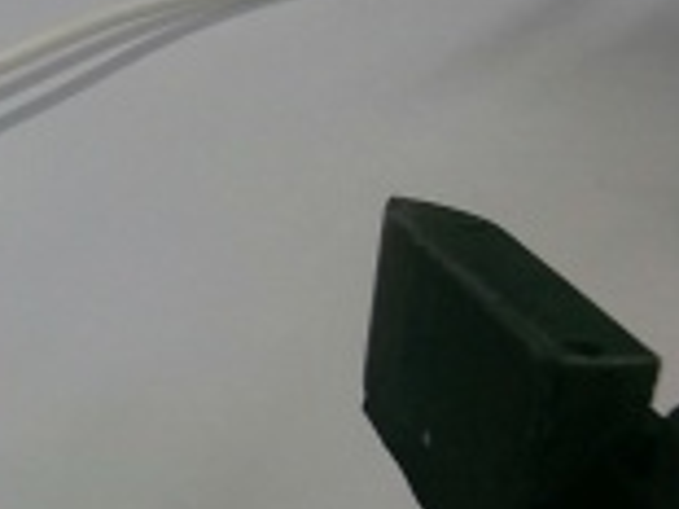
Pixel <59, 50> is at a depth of 34.3 centimeters.
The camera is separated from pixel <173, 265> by 27.1 centimeters.
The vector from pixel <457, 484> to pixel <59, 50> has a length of 28.8 centimeters.
